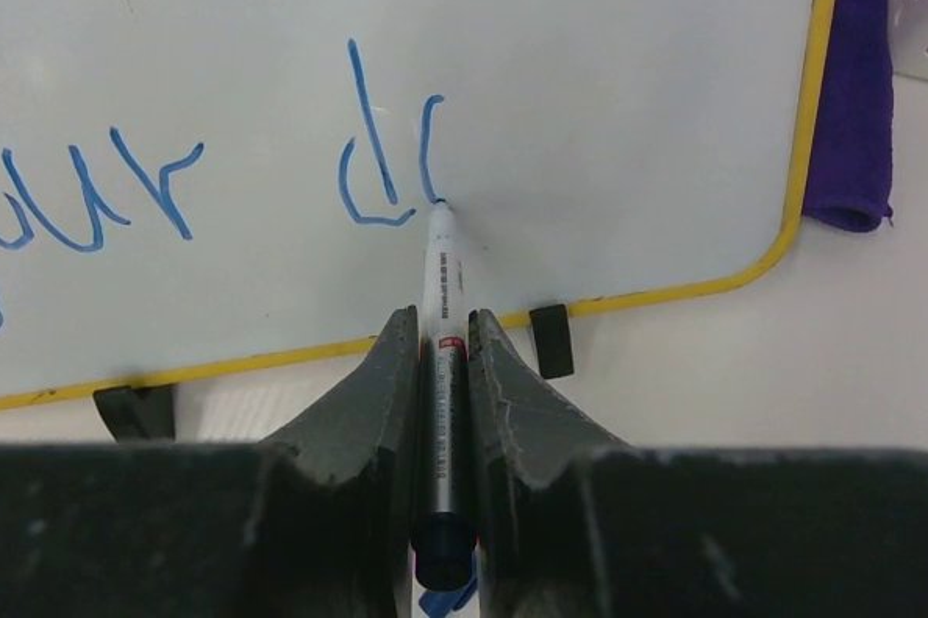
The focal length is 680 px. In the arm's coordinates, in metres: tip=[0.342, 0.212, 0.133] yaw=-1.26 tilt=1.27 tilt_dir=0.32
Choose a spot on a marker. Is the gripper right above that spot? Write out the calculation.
Marker: pixel (442, 283)
Where the gripper would land: (445, 321)
Offset right in the image ~ -0.001 m
Offset up in the image ~ 0.011 m
Image right, in the arm's axes = (cos(yaw), sin(yaw)) = (cos(-1.26), sin(-1.26)) = (0.306, -0.952)
Image up, in the arm's axes = (-sin(yaw), cos(yaw)) = (0.952, 0.306)
Move = offset right * image right + offset up * image up = -0.001 * (0.306, -0.952) + 0.011 * (0.952, 0.306) = (0.010, 0.004) m
New position = tip + move = (0.342, 0.212) + (0.010, 0.004) = (0.352, 0.216) m
Length of the move = sqrt(0.010**2 + 0.004**2) = 0.011 m
Lined up (within 0.02 m)? 0.011 < 0.02, so yes
